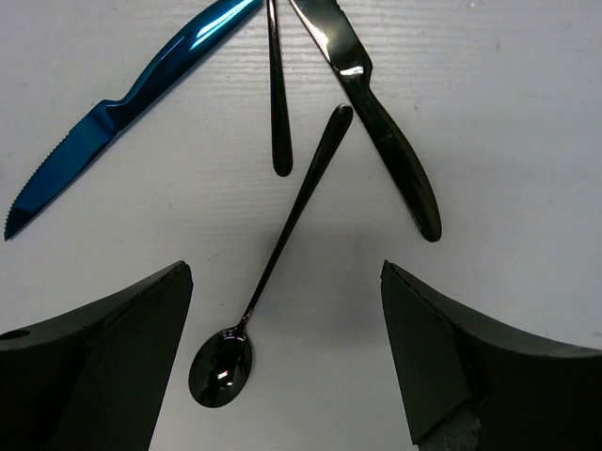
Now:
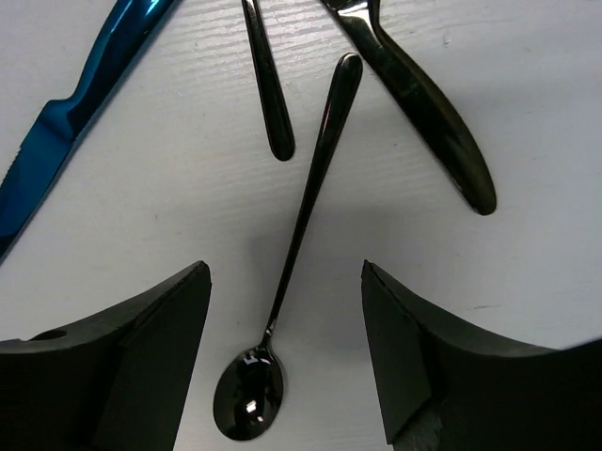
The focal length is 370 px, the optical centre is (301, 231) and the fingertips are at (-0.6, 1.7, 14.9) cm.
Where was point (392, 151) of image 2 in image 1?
[366, 182]
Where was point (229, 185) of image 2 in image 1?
[234, 189]
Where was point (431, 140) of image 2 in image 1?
[397, 178]
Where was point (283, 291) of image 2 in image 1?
[263, 284]
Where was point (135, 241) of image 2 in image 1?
[149, 223]
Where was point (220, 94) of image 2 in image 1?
[240, 117]
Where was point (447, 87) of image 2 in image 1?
[413, 141]
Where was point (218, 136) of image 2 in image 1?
[233, 149]
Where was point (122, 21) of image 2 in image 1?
[173, 51]
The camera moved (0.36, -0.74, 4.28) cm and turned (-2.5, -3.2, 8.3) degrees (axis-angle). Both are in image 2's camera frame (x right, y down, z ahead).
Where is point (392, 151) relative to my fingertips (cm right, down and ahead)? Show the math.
In image 1: (366, 182)
Lens distortion: small
With the camera's turn undone = (366, 182) rotated by (2.5, 3.2, -8.3) degrees = (379, 154)
Parallax in x = 379 - 392 = -13 px
Pixels from centre = 379 - 301 = 78 px
Depth = (focal length * move right - pixels from centre * move ahead) / parallax = (370 * 0.36 - 78 * 4.28) / (-13) = (133.2 - 333.84) / (-13) = -200.64 / (-13) = 15.4 cm
Right of the camera = (x - centre x) * depth / focal length = (392 - 301) * 15.4 / 370 = 3.8 cm
Down from the camera = (y - centre y) * depth / focal length = (151 - 231) * 15.4 / 370 = -3.3 cm
Offset = (right, down, depth) - fingertips = (3.8, -3.3, 15.4) - (-0.6, 1.7, 14.9) = (4.4, -5.0, 0.5) cm
If I closed now, would that point be between the fingertips? no
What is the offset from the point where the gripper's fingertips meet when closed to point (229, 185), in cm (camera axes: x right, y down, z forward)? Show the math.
In image 1: (234, 189)
Lens distortion: small, but the shift is too small to rely on once the turn is undone
Depth: about 17.5 cm
Right of the camera = (x - centre x) * depth / focal length = (229 - 301) * 17.5 / 370 = -3.4 cm
Down from the camera = (y - centre y) * depth / focal length = (185 - 231) * 17.5 / 370 = -2.2 cm
Offset = (right, down, depth) - fingertips = (-3.4, -2.2, 17.5) - (-0.6, 1.7, 14.9) = (-2.8, -3.9, 2.6) cm
If I closed now, would that point be between the fingertips? no
